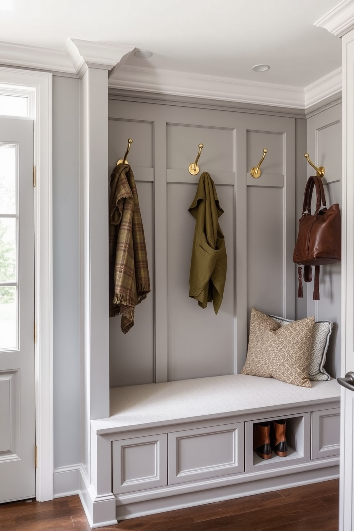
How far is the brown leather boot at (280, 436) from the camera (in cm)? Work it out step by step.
Endpoints: (280, 420), (280, 457)
Real span ~ 20.7 cm
Apparent span = 457 - 420 = 37 px
Focal length ~ 450 px
Depth = focal length * real span / apparent span = 450 * 20.7 / 37 = 251.8 cm
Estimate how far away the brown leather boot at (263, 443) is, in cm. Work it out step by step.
Endpoints: (260, 422), (263, 459)
Real span ~ 20.5 cm
Apparent span = sqrt((263 - 260)**2 + (459 - 422)**2) = 37 px
Depth = focal length * real span / apparent span = 450 * 20.5 / 37 = 249.3 cm
